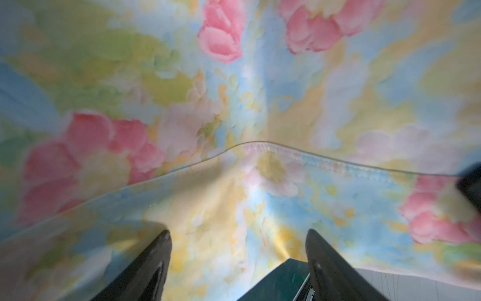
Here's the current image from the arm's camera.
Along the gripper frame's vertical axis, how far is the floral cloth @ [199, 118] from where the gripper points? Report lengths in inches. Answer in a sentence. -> In the gripper frame, the vertical correction needed to align with the floral cloth @ [199, 118] is 2.4in up.
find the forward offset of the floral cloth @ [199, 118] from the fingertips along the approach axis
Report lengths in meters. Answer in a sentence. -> To be level with the floral cloth @ [199, 118], the gripper must still advance 0.024m.
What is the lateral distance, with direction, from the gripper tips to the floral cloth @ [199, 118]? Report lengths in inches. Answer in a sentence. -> The TCP must translate sideways to align with the floral cloth @ [199, 118], by 0.8in to the left.
